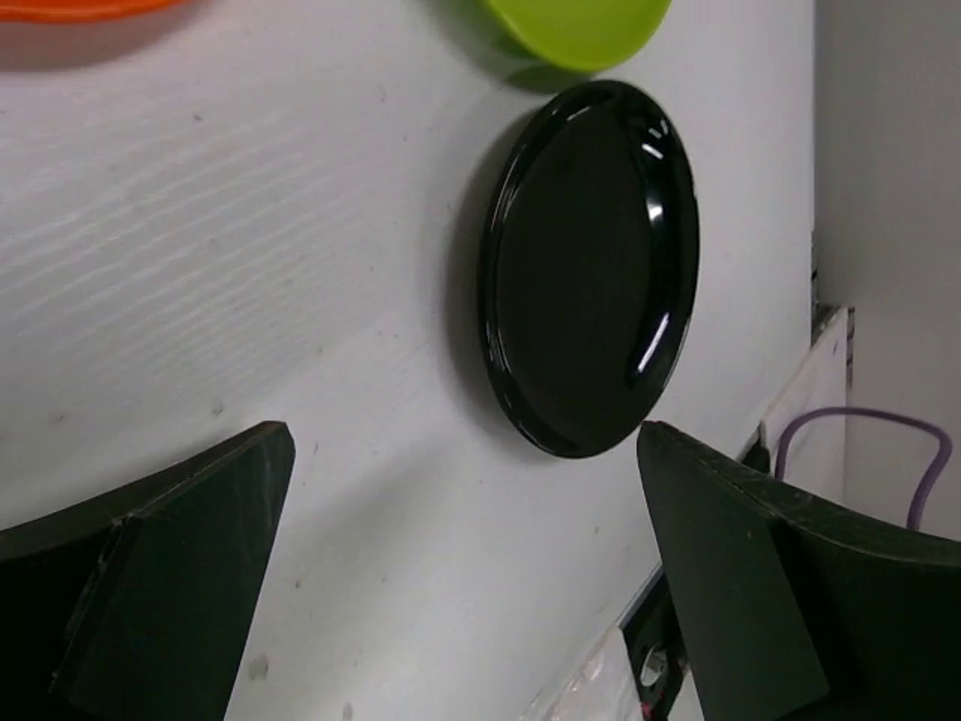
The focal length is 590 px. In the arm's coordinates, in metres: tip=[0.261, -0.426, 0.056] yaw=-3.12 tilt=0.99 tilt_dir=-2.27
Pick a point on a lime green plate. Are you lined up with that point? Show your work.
Lime green plate: pixel (586, 36)
Spot straight below the gripper: (357, 398)
Offset right in the picture ≈ 0.092 m
Offset up in the picture ≈ 0.119 m
Picture right, in the arm's axes = (cos(yaw), sin(yaw)) = (cos(-3.12), sin(-3.12)) = (-1.000, -0.022)
Picture up, in the arm's axes = (-sin(yaw), cos(yaw)) = (0.022, -1.000)
Move = offset right × picture right + offset up × picture up = 0.092 × (-1.000, -0.022) + 0.119 × (0.022, -1.000) = (-0.089, -0.121) m
Target = tip + move = (0.261, -0.426) + (-0.089, -0.121) = (0.172, -0.547) m
Distance to move = √((-0.089)² + (-0.121)²) = 0.150 m
Lined up (within 0.02 m)? 0.150 ≥ 0.02, so no
